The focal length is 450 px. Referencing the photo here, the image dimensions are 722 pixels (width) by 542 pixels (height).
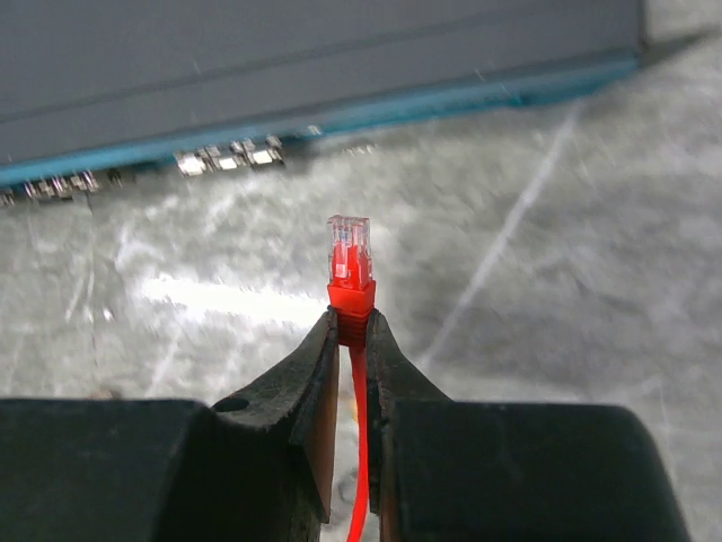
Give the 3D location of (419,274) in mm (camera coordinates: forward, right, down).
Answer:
(185, 20, 3)

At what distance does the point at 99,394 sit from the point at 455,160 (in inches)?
8.05

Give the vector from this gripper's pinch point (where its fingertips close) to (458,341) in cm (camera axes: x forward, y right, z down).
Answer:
(3.8, 4.3, 1.2)

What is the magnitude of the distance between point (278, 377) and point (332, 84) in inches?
3.54

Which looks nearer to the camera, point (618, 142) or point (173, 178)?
point (618, 142)

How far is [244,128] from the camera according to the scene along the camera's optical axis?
0.14m

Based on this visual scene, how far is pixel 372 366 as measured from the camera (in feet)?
0.32

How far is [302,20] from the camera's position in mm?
132

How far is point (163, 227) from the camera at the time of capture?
0.20 m

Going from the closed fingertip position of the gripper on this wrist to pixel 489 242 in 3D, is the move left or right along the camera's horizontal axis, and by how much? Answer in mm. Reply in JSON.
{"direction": "right", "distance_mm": 53}

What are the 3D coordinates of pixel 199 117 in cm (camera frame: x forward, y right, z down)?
(14.2, -5.5, -4.9)

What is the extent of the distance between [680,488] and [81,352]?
11.00 inches

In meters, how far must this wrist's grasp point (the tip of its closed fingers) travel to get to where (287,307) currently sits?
0.06

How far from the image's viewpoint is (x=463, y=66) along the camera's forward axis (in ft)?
0.42

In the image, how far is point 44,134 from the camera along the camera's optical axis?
152 millimetres

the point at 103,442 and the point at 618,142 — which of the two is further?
the point at 618,142

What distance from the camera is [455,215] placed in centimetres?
17.8

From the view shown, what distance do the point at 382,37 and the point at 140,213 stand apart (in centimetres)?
13.5

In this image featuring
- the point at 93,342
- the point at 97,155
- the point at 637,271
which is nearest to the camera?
the point at 97,155

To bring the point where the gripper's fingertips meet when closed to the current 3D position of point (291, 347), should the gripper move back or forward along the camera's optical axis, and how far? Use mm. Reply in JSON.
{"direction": "forward", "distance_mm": 50}

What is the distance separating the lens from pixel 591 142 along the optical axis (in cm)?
16.6

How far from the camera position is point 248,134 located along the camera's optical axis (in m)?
0.14

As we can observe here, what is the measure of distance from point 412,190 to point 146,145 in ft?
0.32

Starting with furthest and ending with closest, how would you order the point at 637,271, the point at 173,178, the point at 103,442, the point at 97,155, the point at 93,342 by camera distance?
the point at 93,342 > the point at 173,178 > the point at 637,271 > the point at 97,155 > the point at 103,442

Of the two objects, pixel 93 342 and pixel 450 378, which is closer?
pixel 450 378

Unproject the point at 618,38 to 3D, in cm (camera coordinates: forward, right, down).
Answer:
(12.0, 6.8, -6.3)

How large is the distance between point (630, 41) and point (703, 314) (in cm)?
11.1
